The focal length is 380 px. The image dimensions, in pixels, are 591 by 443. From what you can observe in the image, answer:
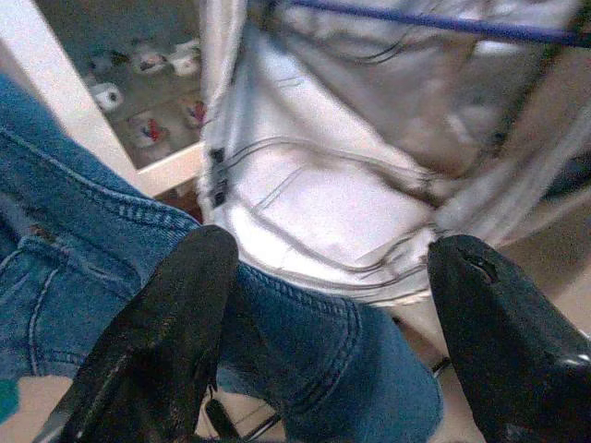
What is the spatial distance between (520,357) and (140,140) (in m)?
0.752

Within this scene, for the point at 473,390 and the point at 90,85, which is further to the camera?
the point at 90,85

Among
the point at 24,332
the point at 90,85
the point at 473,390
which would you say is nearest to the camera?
the point at 473,390

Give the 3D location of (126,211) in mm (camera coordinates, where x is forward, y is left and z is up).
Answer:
(117, 54, 3)

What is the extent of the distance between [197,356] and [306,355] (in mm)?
63

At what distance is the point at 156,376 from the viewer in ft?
0.202

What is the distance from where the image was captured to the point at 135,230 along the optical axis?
0.388 ft

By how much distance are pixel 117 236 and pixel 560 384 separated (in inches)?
4.91

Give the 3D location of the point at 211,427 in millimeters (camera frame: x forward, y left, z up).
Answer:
(803, 186, -440)

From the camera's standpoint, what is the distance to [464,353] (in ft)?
0.263

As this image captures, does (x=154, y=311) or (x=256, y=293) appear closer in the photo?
(x=154, y=311)

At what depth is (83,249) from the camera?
0.481ft

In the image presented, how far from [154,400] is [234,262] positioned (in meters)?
0.045

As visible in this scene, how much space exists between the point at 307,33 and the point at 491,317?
0.308 metres

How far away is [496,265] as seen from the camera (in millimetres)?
75

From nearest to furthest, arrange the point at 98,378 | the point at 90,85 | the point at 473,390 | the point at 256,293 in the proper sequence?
the point at 98,378 < the point at 473,390 < the point at 256,293 < the point at 90,85

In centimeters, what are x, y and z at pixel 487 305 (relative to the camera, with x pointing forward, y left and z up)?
(7.1, -3.5, -1.6)

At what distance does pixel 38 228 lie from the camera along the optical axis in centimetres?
14.4

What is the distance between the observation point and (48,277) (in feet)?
0.542

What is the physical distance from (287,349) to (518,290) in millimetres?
75

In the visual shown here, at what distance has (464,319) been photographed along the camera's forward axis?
0.261 ft

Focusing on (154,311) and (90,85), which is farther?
(90,85)

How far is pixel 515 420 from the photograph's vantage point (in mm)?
64
